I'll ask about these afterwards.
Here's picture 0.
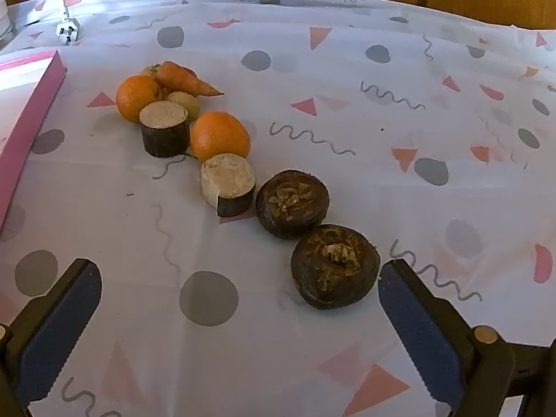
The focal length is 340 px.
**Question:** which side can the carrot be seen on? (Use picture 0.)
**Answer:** Left.

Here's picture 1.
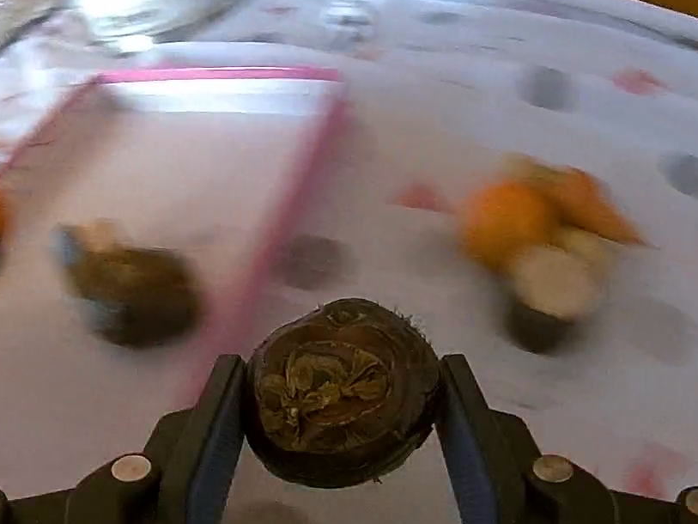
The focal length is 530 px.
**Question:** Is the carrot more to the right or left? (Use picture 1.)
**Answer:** Right.

